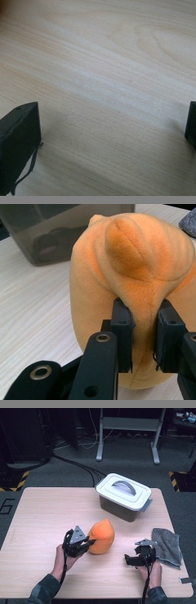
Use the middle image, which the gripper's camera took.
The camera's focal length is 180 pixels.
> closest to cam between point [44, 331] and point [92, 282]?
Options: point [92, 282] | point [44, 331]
point [92, 282]
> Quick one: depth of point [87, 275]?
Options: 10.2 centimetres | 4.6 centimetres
10.2 centimetres
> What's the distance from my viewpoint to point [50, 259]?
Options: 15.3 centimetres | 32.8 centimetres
32.8 centimetres
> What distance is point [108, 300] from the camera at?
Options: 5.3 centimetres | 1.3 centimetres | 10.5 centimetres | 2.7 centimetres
10.5 centimetres
